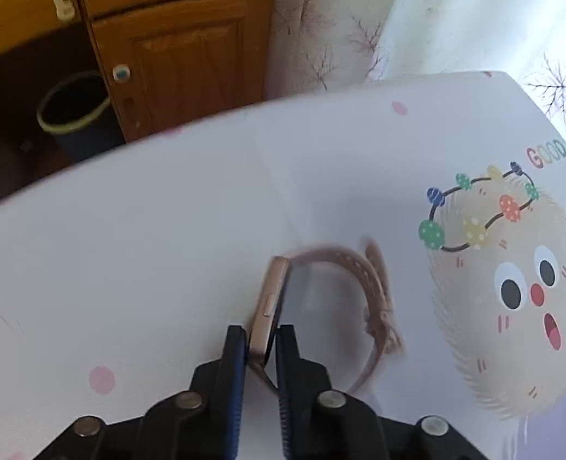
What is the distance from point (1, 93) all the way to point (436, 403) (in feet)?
2.810

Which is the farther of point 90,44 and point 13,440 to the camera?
point 90,44

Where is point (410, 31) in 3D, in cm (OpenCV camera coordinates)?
(13.9, -21.4, 30.1)

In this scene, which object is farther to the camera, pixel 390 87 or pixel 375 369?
pixel 390 87

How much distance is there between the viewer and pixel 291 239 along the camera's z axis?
0.161m

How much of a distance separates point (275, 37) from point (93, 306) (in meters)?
0.655

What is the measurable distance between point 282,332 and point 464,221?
5.25 inches

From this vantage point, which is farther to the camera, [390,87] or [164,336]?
[390,87]

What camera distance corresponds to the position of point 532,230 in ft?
0.614

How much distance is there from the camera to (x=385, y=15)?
0.316 metres

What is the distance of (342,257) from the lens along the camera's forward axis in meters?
0.154

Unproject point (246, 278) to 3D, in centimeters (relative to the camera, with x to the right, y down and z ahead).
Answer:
(-1.6, 2.2, 15.0)

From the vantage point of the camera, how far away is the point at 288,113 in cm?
19.7

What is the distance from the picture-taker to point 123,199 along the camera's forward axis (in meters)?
0.159

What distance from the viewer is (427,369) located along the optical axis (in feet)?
0.460

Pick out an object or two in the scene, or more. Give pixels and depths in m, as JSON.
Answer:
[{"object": "rose-gold smartwatch", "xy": [270, 304], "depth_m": 0.125}, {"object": "pink strap", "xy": [372, 293], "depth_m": 0.144}, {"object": "dark bin", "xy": [76, 113], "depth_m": 0.733}, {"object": "wooden cabinet", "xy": [172, 25], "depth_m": 0.504}]

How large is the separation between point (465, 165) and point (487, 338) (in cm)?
11.4

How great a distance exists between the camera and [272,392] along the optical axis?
129 mm
